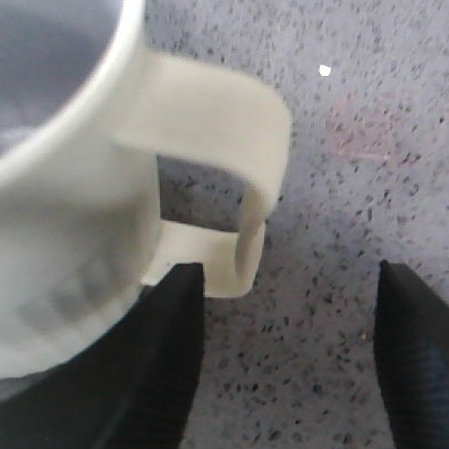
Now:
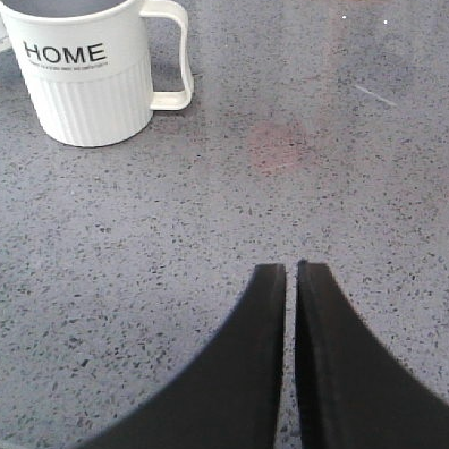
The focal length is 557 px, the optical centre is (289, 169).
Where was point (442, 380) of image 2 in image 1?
out of view
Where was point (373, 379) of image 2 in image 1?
on the gripper
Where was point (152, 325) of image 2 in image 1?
out of view
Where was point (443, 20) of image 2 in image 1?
out of view
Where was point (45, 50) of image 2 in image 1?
out of view
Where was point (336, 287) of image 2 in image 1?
on the gripper
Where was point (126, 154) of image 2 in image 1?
hidden
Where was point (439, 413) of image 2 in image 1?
on the gripper
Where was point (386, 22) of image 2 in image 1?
out of view
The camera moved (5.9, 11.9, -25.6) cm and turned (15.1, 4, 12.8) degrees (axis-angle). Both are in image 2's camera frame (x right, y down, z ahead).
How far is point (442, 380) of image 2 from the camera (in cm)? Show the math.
Match in image 1: out of view, so can't triangulate
Depth by eye ≈ 26.9 cm
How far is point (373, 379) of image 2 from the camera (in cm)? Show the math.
Match in image 1: it moves with the camera, so can't triangulate
Depth by eye ≈ 7.2 cm
